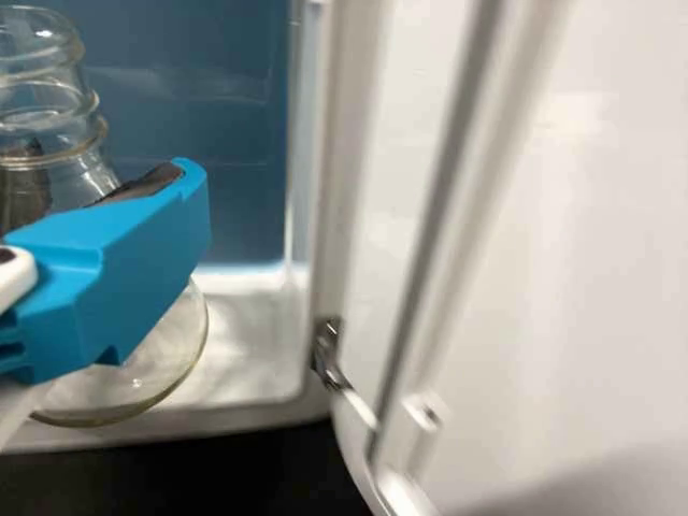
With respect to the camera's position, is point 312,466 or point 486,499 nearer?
point 486,499

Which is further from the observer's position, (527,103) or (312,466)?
(312,466)

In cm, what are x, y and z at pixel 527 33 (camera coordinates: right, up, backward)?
(3.9, 4.8, -10.2)

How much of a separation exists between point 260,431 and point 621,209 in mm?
177

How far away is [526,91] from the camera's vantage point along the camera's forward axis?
0.108 metres

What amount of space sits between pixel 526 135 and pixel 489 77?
0.63 inches

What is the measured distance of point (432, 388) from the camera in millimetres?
163

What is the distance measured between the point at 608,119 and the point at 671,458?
0.071m

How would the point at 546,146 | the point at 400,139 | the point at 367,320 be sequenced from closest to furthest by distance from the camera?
1. the point at 546,146
2. the point at 400,139
3. the point at 367,320

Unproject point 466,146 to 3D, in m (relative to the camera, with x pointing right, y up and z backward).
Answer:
(0.031, 0.028, -0.120)

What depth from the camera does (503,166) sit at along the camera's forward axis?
117 millimetres

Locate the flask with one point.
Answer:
(54, 97)

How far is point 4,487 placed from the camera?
0.180 metres

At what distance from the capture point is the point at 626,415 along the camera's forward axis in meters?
0.106

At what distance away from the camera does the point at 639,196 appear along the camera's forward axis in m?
0.094

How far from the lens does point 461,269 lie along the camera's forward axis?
0.136m

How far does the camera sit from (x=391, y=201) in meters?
0.148

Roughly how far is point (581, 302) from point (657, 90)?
4.7 centimetres
